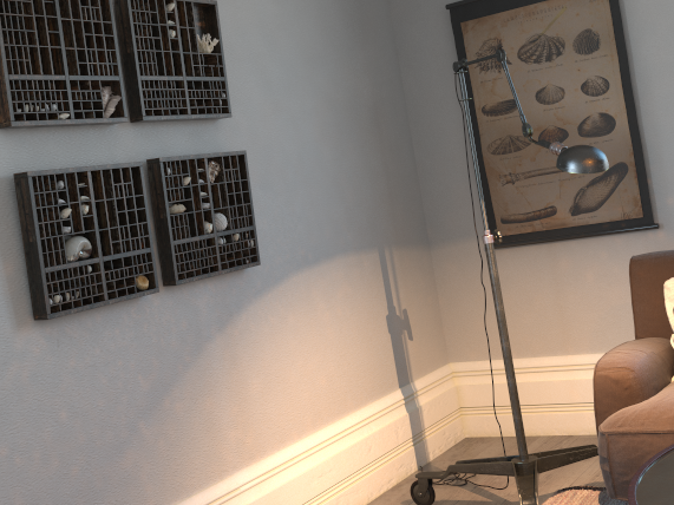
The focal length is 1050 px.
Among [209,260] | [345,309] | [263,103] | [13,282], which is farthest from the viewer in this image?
[345,309]

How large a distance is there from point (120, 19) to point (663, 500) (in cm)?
216

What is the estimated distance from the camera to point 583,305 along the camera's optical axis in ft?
15.2

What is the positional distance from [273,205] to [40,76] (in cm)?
121

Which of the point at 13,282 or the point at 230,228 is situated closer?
the point at 13,282

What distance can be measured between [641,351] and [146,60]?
75.2 inches

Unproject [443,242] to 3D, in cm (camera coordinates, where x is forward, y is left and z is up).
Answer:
(496, -50, 5)

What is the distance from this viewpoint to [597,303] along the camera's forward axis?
182 inches

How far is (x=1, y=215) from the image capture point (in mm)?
2875

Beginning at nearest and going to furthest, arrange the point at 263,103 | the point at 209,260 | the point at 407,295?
1. the point at 209,260
2. the point at 263,103
3. the point at 407,295

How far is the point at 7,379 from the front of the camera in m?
2.83

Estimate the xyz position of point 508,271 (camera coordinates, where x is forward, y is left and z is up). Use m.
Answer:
(4.81, -0.79, -0.09)

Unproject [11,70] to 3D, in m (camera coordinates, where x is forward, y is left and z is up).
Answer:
(2.88, 0.90, 0.50)

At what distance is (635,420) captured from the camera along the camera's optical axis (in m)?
3.27

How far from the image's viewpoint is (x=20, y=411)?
2858mm

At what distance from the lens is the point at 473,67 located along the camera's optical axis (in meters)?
4.71

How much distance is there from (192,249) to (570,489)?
163cm

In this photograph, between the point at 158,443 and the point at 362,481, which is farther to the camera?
the point at 362,481

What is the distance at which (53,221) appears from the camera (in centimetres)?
294

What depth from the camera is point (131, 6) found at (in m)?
3.32

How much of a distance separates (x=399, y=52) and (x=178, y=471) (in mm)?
2426

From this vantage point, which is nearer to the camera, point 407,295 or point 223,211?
point 223,211

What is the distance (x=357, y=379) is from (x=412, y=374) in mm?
475
